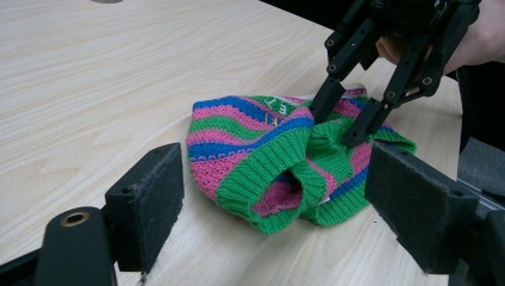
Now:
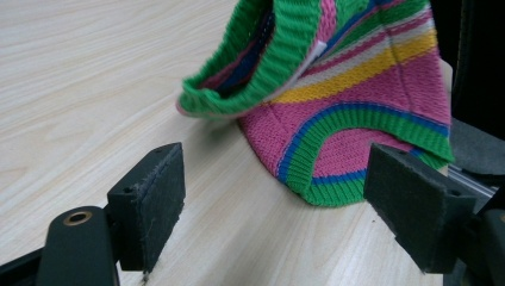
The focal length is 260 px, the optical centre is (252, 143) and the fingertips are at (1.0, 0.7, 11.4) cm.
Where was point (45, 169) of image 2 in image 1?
[93, 170]
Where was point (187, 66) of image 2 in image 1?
[212, 83]
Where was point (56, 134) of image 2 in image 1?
[101, 140]
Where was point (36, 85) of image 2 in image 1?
[84, 98]
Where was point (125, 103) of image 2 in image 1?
[159, 115]
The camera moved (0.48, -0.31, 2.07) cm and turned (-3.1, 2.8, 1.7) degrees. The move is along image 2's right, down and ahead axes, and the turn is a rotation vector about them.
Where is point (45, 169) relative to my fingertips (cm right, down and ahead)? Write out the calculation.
Same point in image 1: (93, 170)
Lens distortion: small
Without the rotation = (93, 170) rotated by (3.1, -2.8, -1.7) degrees = (77, 161)
Shift in x = 77 - 45 = 32 px
Pixels from centre = 77 - 252 = -175 px
Depth = (focal length * move right - pixels from centre * move ahead) / shift = (260 * 0.48 - (-175) * 2.07) / 32 = (124.8 - (-362.25)) / 32 = 487.05 / 32 = 15.2 cm
Right of the camera ~ -12.3 cm
Down from the camera ~ 1.6 cm
From the fingertips = (right, down, depth) - fingertips = (-12.3, 1.6, 15.2) - (1.0, 0.7, 11.4) = (-13.3, 0.9, 3.8) cm
Would closing now pinch that exact spot? no
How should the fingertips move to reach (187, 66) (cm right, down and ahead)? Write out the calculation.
Same point in image 1: (212, 83)
Lens distortion: small
Without the rotation = (212, 83) rotated by (3.1, -2.8, -1.7) degrees = (196, 69)
Shift in x = 196 - 187 = 9 px, too small to triangulate
Estimated depth ~ 25.2 cm
Right of the camera = (x - centre x) * depth / focal length = (187 - 252) * 25.2 / 260 = -6.3 cm
Down from the camera = (y - centre y) * depth / focal length = (66 - 143) * 25.2 / 260 = -7.5 cm
From the fingertips = (right, down, depth) - fingertips = (-6.3, -7.5, 25.2) - (1.0, 0.7, 11.4) = (-7.3, -8.2, 13.8) cm
Would closing now pinch that exact spot? no
